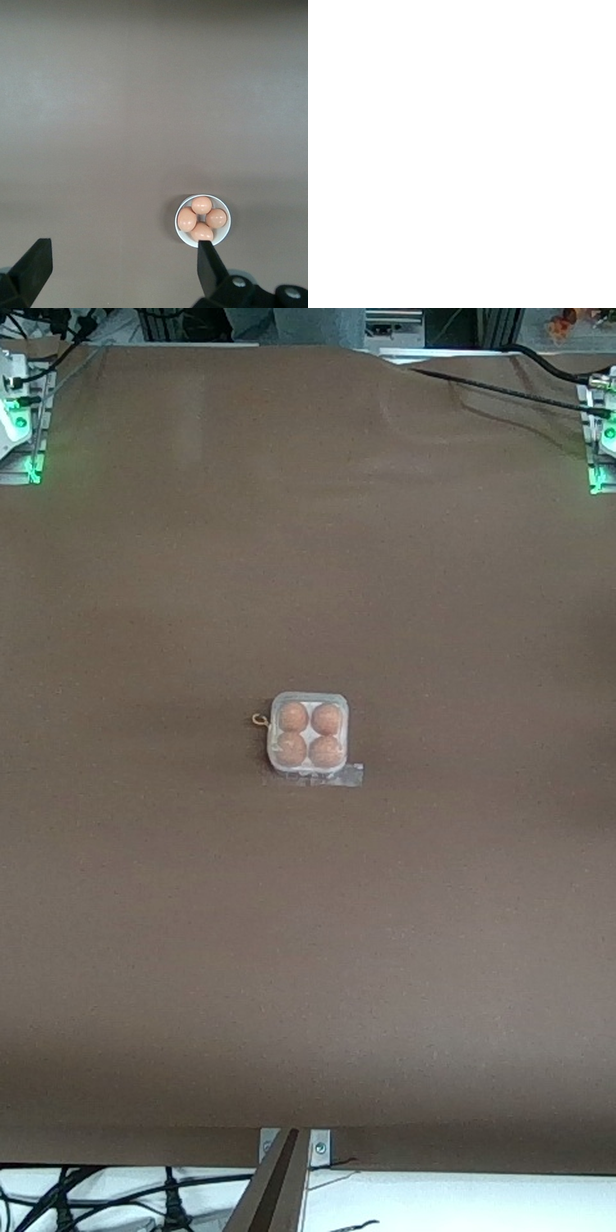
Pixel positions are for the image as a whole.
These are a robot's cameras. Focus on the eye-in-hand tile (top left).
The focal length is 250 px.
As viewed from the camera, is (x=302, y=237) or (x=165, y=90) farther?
(x=302, y=237)

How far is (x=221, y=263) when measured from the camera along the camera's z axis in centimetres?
12.1

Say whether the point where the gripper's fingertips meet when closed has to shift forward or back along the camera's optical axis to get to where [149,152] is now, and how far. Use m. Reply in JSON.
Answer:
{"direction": "forward", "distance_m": 0.395}

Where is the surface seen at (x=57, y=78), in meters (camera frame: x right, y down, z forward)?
(-0.212, -0.165, 0.534)

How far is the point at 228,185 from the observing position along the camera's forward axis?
57.2 centimetres

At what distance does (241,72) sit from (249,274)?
0.47 meters

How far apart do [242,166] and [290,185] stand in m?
0.12

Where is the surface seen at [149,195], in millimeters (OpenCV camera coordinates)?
(-12, 95, 570)

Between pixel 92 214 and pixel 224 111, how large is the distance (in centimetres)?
37.8

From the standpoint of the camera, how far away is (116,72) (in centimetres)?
53.6

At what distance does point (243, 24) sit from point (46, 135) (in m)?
0.49

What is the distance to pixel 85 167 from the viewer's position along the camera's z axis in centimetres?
55.9

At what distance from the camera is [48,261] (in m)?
0.14

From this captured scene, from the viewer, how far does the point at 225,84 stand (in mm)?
545

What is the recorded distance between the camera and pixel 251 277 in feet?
1.96

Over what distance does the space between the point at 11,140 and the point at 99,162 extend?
0.21 m

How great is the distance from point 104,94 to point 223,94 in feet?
0.86

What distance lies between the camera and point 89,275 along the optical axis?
23.18 inches

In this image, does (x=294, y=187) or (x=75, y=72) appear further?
(x=294, y=187)

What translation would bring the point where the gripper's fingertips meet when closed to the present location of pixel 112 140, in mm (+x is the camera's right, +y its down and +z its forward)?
(-75, -91, 390)

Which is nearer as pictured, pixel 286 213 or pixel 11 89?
pixel 11 89

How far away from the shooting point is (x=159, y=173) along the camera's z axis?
564 mm

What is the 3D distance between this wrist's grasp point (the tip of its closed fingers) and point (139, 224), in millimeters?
427

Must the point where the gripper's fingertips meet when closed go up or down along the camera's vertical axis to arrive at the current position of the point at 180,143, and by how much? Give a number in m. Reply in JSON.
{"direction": "up", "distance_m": 0.084}

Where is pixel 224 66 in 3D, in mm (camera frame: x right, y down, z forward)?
(151, -188, 541)
